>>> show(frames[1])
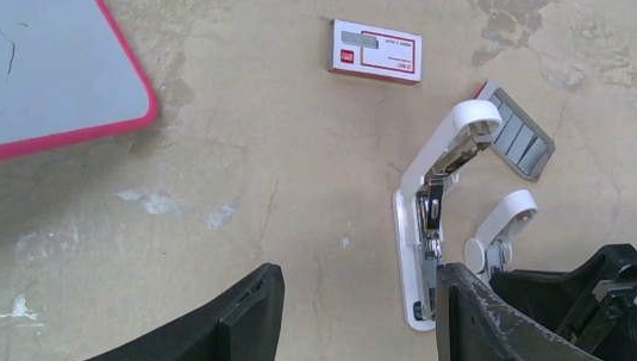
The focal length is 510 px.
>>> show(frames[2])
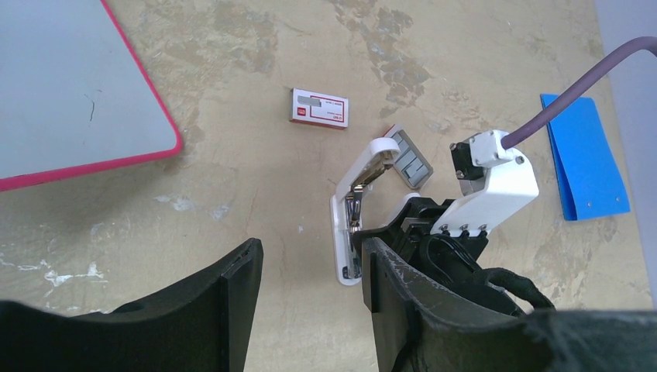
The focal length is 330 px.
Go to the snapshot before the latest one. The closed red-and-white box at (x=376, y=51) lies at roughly 14.6 in from the camera.
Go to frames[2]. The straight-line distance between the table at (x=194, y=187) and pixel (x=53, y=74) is 5.6 in.
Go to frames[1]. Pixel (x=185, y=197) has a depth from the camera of 13.4 in.
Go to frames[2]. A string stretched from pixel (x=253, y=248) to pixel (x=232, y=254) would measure 0.4 in.
